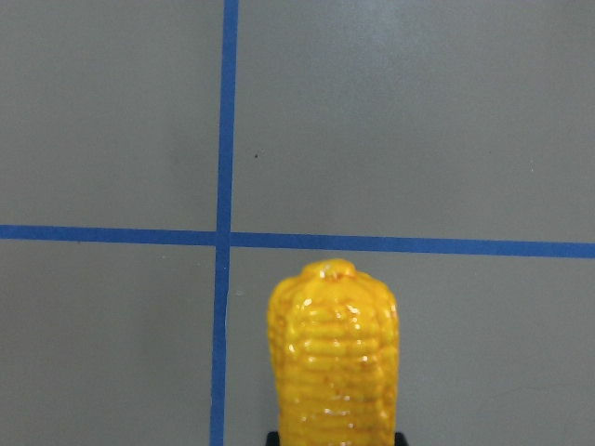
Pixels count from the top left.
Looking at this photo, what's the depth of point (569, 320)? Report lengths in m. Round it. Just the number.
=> 0.29
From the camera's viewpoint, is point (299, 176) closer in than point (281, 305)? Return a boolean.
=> False
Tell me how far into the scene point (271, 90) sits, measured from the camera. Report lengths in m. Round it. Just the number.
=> 0.29
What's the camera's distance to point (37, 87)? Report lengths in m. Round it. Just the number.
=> 0.30
